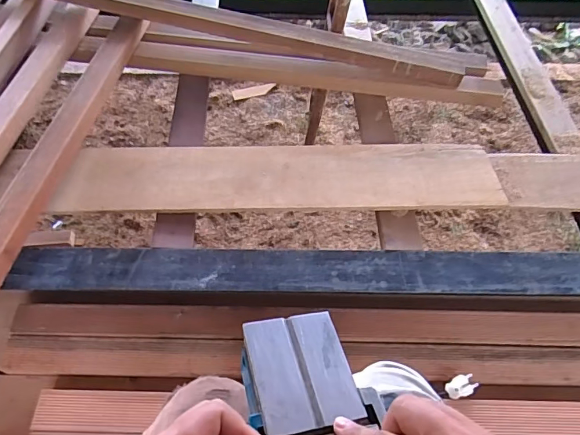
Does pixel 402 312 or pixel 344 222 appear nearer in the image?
pixel 402 312

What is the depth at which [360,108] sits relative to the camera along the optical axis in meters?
1.224

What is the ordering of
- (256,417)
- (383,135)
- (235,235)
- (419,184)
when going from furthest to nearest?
(235,235) > (383,135) > (419,184) > (256,417)

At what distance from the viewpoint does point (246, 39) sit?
129.3 cm

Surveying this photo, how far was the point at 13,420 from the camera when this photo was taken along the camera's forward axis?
0.811m

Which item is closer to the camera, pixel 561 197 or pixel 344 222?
pixel 561 197

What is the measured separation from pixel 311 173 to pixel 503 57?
2.703 feet

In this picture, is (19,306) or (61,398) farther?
(19,306)

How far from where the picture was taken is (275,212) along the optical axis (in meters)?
2.105

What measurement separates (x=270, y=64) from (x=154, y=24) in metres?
0.378

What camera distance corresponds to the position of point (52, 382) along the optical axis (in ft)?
2.717

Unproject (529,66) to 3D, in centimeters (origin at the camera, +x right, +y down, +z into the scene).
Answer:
(75.2, -47.5, 140.1)

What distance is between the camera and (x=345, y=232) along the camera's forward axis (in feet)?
6.852

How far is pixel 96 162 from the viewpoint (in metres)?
1.012

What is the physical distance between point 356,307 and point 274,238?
3.746 ft

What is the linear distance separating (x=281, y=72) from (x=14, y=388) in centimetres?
106.5

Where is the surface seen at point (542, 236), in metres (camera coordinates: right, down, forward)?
(1.227, 0.094, 2.174)

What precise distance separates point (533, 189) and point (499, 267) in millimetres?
265

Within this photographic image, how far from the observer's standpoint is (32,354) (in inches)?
32.82

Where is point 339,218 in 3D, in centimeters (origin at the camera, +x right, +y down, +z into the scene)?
(23.8, 0.6, 212.8)

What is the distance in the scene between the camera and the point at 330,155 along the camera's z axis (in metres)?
1.087

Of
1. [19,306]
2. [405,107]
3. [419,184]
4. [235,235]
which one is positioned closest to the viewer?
[19,306]

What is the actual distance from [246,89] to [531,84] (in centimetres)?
170.2
